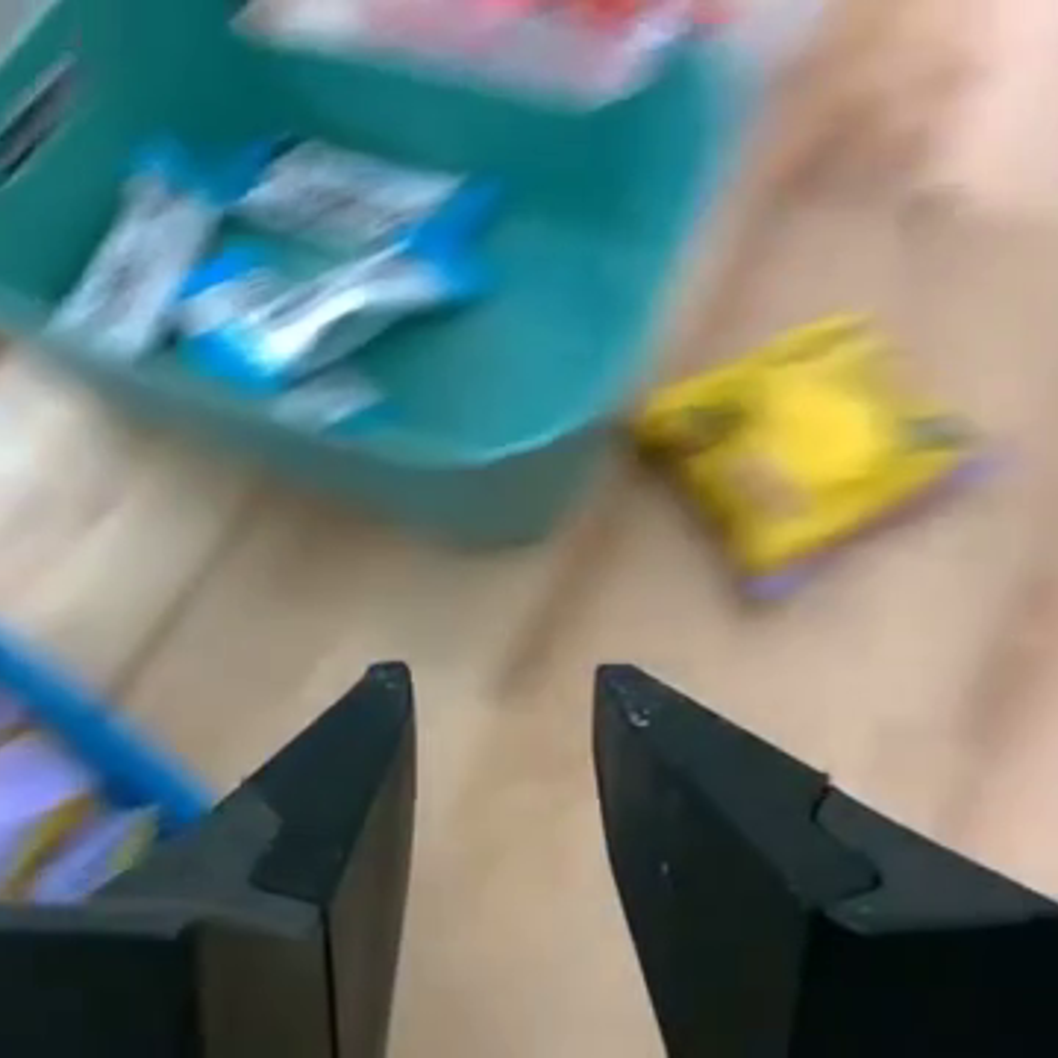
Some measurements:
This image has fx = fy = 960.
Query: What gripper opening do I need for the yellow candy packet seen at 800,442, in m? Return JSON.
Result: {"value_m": 0.065}
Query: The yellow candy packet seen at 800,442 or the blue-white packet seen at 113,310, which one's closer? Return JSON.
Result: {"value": "yellow candy packet"}
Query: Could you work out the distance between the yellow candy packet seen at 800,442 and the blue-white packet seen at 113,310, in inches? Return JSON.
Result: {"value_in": 8.3}
